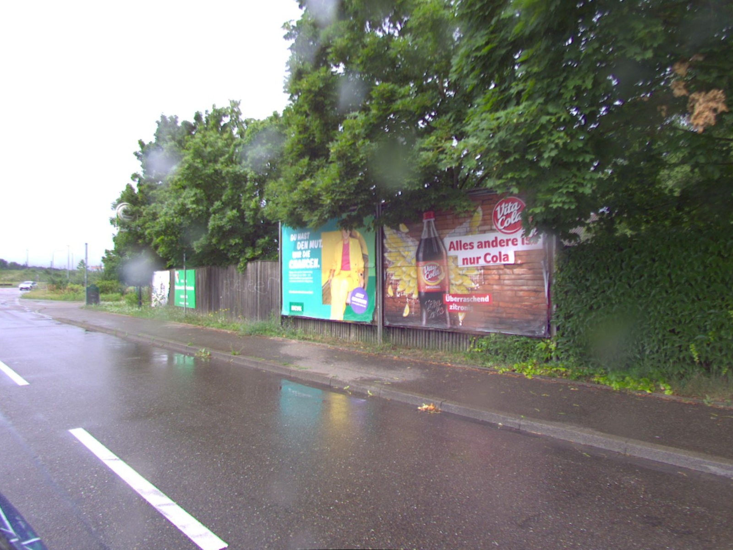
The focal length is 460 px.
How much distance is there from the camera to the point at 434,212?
29.5ft

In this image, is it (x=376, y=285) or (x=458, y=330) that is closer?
(x=458, y=330)

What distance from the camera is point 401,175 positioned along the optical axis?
744 centimetres

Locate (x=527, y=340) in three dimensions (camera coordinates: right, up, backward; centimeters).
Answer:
(269, -107, -768)

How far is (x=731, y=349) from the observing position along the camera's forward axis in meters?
5.85

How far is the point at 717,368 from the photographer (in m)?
5.94

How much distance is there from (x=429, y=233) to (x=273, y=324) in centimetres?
508

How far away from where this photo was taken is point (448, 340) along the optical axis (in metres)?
8.88

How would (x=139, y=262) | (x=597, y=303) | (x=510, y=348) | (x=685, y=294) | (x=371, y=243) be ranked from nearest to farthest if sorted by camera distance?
(x=685, y=294) < (x=597, y=303) < (x=510, y=348) < (x=371, y=243) < (x=139, y=262)

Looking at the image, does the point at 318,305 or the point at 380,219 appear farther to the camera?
the point at 318,305

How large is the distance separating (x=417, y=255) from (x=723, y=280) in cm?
484

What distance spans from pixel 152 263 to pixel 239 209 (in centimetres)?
1021

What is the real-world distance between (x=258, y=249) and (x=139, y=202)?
1060 cm

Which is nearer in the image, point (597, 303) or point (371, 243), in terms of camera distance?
point (597, 303)

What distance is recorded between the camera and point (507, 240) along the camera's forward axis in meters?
7.97

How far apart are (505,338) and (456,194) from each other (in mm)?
2568

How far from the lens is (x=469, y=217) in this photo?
832 cm

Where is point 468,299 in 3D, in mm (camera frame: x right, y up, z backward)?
(1893, -451, -8513)

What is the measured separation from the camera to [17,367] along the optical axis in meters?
7.98

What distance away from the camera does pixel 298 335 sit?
1105cm

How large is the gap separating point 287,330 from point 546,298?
21.4 feet

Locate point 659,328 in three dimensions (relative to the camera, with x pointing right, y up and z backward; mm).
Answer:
(4015, -713, -6369)

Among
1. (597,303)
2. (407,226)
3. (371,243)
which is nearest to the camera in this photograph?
(597,303)
